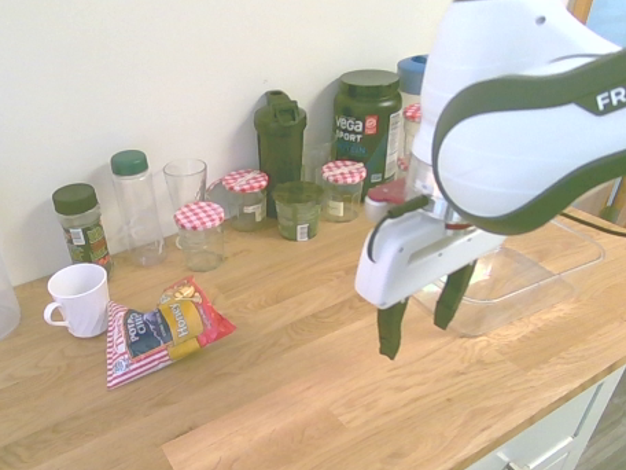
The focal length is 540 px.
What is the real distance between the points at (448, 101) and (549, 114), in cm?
13.5
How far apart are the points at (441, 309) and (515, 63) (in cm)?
29.3
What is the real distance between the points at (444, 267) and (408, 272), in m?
0.056
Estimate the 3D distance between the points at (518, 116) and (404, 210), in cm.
16.1
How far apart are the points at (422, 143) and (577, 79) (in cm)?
17.8
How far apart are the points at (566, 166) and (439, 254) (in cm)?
21.3
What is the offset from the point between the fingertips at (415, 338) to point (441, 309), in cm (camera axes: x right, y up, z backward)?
3.2, 3.2, -0.7
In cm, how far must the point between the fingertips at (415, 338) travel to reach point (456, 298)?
6.2
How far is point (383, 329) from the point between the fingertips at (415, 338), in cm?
6.5
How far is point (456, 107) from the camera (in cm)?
34.5
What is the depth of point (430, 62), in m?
0.432
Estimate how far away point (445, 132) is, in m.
0.349
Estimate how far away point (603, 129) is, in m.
0.283
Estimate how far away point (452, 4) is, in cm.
40.9
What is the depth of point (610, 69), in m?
0.274
